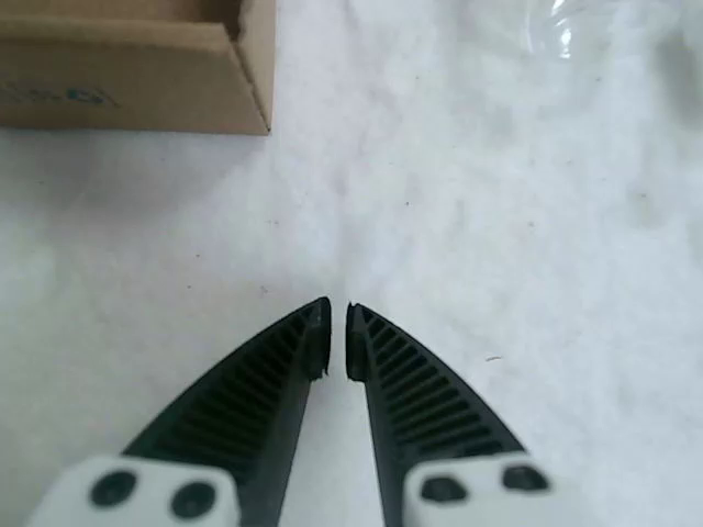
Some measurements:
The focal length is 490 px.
Operator: distance from pixel x=575, y=286 to pixel x=209, y=303, in mm?
Robot: 113 mm
Operator: Find out if pixel x=346, y=54 is farther than 70 mm from the camera
Robot: yes
Operator: Assess if pixel x=64, y=51 is at a larger distance from the camera than pixel x=209, y=303.
Robot: no
Operator: Find out if pixel x=339, y=67 is farther than 300 mm from the camera
Robot: no
Operator: what's the real distance pixel x=339, y=67 to pixel x=543, y=443
Give it in mm.
Robot: 132 mm
Operator: Estimate how far from the lens pixel x=575, y=286 is. Give it in mm.
Robot: 156 mm
Operator: Report the point-to-point distance between pixel x=215, y=293 and pixel x=64, y=51. Give it in mm.
Robot: 74 mm
Operator: From where this photo was taken, how far away is pixel x=543, y=443, in mm?
Robot: 152 mm
